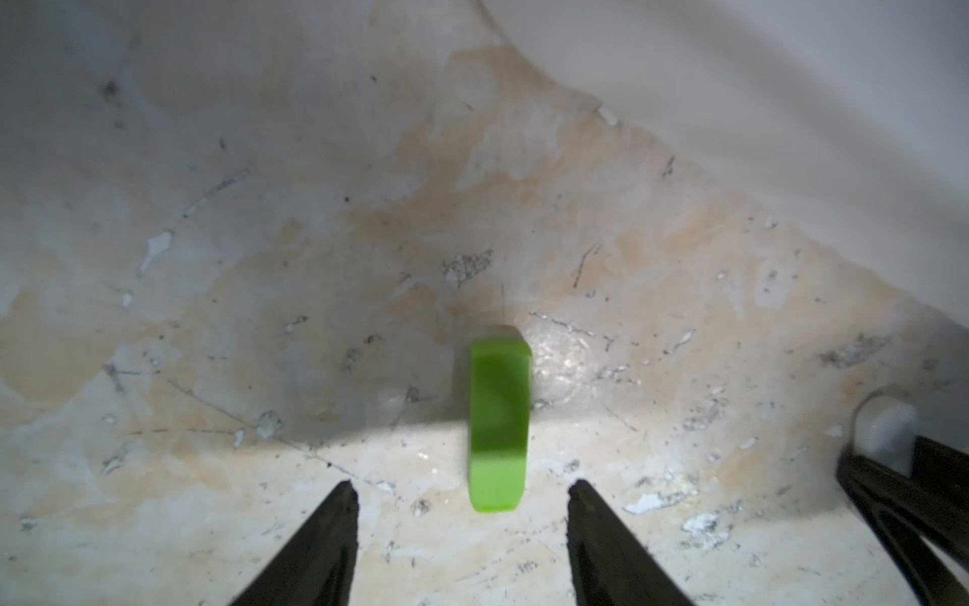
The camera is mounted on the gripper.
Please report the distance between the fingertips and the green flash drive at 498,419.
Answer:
Distance is 20 mm.
